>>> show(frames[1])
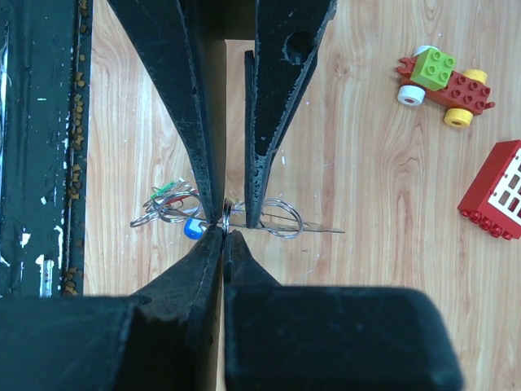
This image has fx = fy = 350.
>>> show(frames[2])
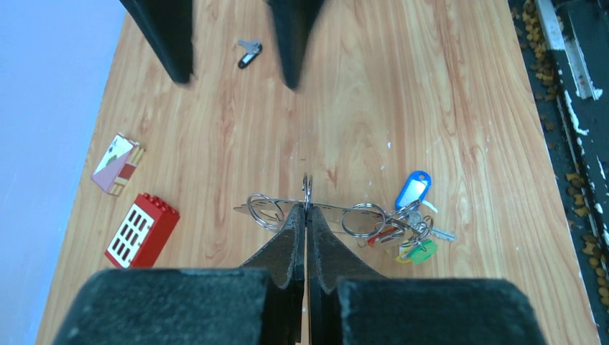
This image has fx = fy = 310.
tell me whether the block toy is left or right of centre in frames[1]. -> Right
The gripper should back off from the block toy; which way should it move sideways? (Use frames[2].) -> Right
